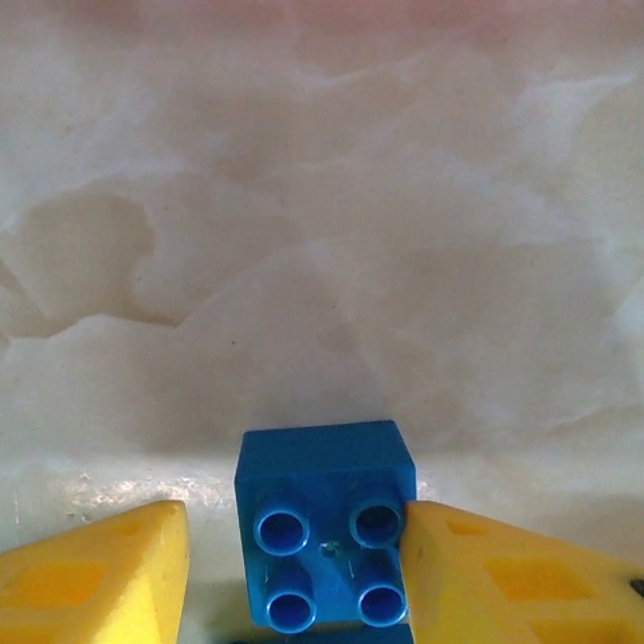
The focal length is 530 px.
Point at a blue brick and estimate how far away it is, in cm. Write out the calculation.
Location: (326, 515)
Endpoints: (241, 535), (404, 522)
Size in pixels = sqrt((404 - 241)^2 + (535 - 522)^2) = 164 px
Real size: about 2.9 cm
Distance = focal length * real size / size in pixels = 530 * 2.9 / 164 = 9.4 cm
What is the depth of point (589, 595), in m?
0.06
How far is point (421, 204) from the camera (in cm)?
9.9
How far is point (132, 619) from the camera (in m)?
0.06
